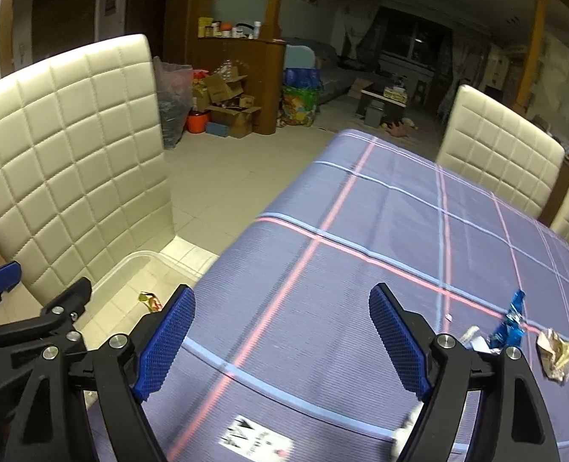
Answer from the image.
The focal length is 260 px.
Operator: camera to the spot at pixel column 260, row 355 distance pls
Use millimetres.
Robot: 182
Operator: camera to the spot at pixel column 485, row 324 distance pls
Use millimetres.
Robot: 216
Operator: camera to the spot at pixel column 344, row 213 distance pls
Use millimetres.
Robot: 321
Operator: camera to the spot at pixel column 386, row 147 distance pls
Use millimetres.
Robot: 509
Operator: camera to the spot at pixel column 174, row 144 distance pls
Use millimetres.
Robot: 1993
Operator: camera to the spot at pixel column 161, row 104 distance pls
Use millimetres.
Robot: 1772
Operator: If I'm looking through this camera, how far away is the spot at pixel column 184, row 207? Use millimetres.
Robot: 1452
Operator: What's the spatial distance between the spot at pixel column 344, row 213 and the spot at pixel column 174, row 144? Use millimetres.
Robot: 2073
